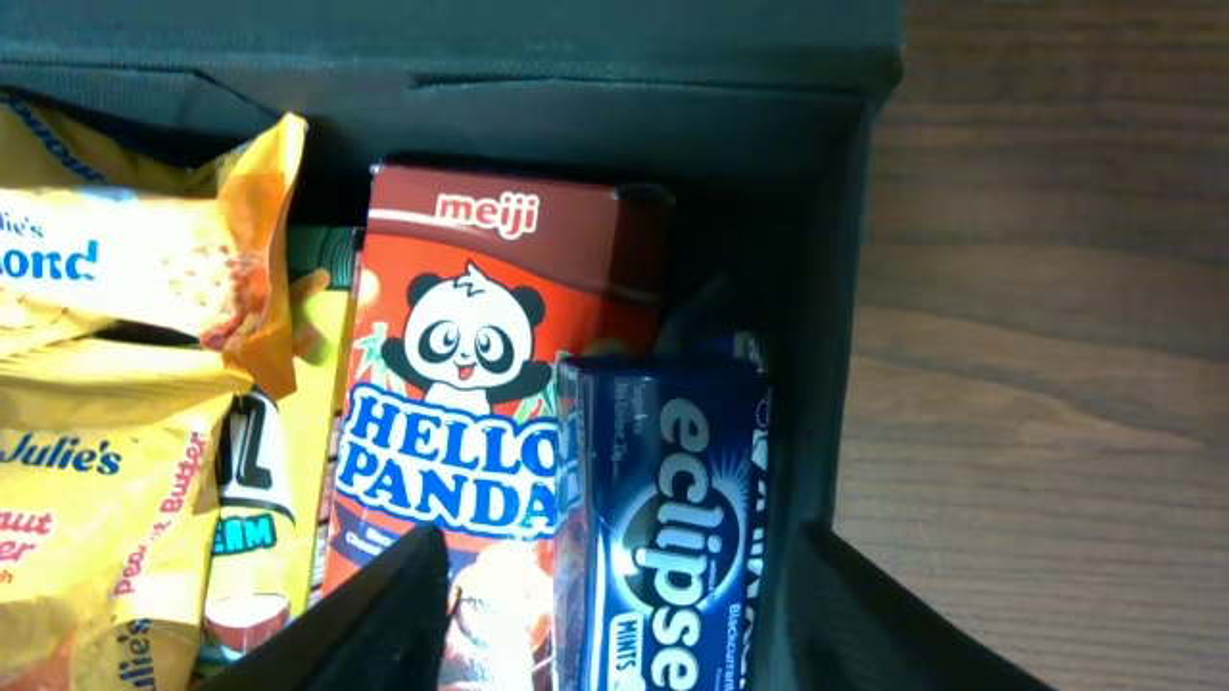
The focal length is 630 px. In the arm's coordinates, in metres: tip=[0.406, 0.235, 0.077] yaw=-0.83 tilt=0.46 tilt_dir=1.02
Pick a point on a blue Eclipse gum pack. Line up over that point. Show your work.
Blue Eclipse gum pack: at (659, 546)
Spot straight below the gripper: (624, 531)
Gap right in the picture: about 0.006 m
Gap up in the picture: about -0.002 m
Picture right, in the arm's axes = (cos(yaw), sin(yaw)) = (cos(-0.83), sin(-0.83)) = (0.675, -0.738)
Picture up, in the arm's axes = (-sin(yaw), cos(yaw)) = (0.738, 0.675)
Move = gap right * picture right + gap up * picture up = 0.006 * (0.675, -0.738) + (-0.002) * (0.738, 0.675) = (0.003, -0.006) m
New position = tip + move = (0.406, 0.235) + (0.003, -0.006) = (0.409, 0.229) m
Distance to move = sqrt(0.003^2 + (-0.006)^2) = 0.007 m
Lined up already (within 0.02 m)? 0.007 < 0.02, so yes
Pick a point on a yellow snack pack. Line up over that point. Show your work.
Yellow snack pack: at (112, 405)
Spot straight below the gripper: (624, 531)
Gap right in the picture: about -0.116 m
Gap up in the picture: about 0.022 m
Picture right, in the arm's axes = (cos(yaw), sin(yaw)) = (cos(-0.83), sin(-0.83)) = (0.675, -0.738)
Picture up, in the arm's axes = (-sin(yaw), cos(yaw)) = (0.738, 0.675)
Move = gap right * picture right + gap up * picture up = -0.116 * (0.675, -0.738) + 0.022 * (0.738, 0.675) = (-0.062, 0.100) m
New position = tip + move = (0.406, 0.235) + (-0.062, 0.100) = (0.344, 0.335) m
Distance to move = sqrt((-0.062)^2 + 0.100^2) = 0.118 m
Lined up already (within 0.02 m)? 0.118 >= 0.02, so no
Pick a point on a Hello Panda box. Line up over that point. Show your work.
Hello Panda box: at (509, 285)
Spot straight below the gripper: (624, 531)
Gap right in the picture: about -0.026 m
Gap up in the picture: about 0.048 m
Picture right, in the arm's axes = (cos(yaw), sin(yaw)) = (cos(-0.83), sin(-0.83)) = (0.675, -0.738)
Picture up, in the arm's axes = (-sin(yaw), cos(yaw)) = (0.738, 0.675)
Move = gap right * picture right + gap up * picture up = -0.026 * (0.675, -0.738) + 0.048 * (0.738, 0.675) = (0.018, 0.052) m
New position = tip + move = (0.406, 0.235) + (0.018, 0.052) = (0.424, 0.287) m
Distance to move = sqrt(0.018^2 + 0.052^2) = 0.055 m
Lined up already (within 0.02 m)? 0.055 >= 0.02, so no
